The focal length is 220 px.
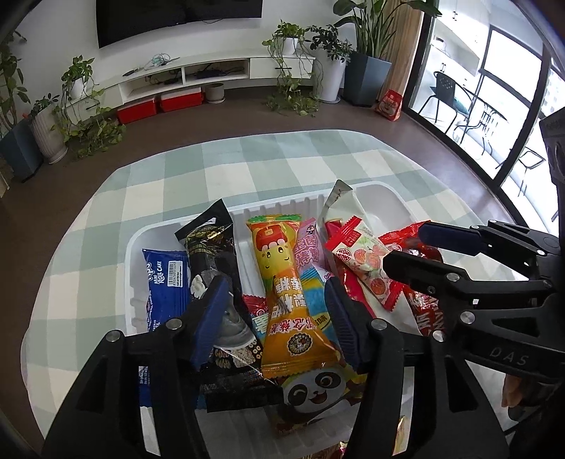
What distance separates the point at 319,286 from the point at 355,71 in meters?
2.23

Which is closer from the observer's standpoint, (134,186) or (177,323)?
(177,323)

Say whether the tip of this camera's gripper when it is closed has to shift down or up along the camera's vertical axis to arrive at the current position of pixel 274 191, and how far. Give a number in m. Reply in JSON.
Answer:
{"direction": "up", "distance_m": 0.073}

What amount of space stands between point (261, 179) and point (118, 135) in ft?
5.04

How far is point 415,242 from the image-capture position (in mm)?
172

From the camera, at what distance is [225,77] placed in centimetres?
138.5

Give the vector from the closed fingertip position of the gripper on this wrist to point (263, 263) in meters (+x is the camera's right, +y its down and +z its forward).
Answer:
(-0.008, -0.008, 0.020)

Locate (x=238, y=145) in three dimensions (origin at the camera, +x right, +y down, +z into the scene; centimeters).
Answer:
(-5.1, -11.2, 28.7)

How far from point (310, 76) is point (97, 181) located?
5.900 ft

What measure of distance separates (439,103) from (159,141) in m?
3.00

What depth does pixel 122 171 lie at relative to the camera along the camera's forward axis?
9.93 inches

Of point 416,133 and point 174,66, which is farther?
point 416,133

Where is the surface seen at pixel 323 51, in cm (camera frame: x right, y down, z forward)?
(41.8, -152.8, 141.1)

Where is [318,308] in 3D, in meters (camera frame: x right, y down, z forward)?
(0.027, 0.051, 0.126)

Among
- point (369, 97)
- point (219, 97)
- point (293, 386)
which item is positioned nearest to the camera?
point (293, 386)

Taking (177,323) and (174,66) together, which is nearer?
(177,323)

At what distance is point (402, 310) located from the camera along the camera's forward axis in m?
0.13

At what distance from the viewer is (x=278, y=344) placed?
0.11m

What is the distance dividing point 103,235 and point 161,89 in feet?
5.38

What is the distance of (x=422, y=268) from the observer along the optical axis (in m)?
0.10

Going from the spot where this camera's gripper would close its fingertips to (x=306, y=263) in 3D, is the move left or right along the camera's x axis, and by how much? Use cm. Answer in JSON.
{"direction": "right", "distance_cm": 2.3}

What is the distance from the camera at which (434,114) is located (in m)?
1.93

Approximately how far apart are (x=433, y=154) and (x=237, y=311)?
212.9 cm

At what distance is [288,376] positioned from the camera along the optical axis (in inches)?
4.00

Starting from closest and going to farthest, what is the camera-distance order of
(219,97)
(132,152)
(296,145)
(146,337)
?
(146,337), (296,145), (132,152), (219,97)

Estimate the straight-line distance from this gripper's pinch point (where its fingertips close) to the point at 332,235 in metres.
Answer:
0.07

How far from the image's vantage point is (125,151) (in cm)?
110.1
